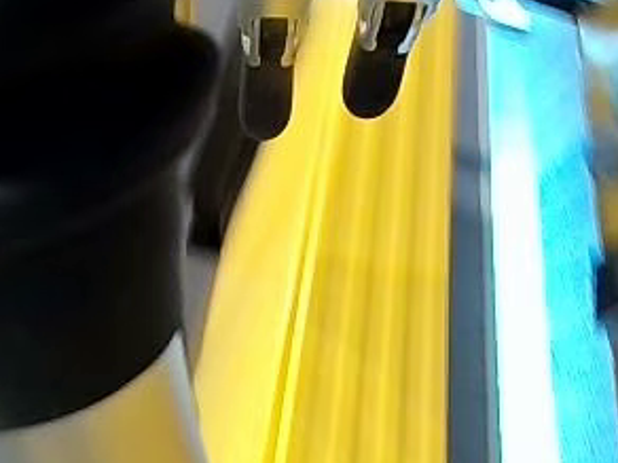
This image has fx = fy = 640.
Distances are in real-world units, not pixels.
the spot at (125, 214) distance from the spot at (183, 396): 35 mm
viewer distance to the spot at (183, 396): 89 mm
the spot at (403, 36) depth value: 151 mm
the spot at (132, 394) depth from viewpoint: 79 mm
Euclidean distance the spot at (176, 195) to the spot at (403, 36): 98 mm
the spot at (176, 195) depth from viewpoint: 69 mm
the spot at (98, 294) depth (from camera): 69 mm
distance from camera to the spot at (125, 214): 65 mm
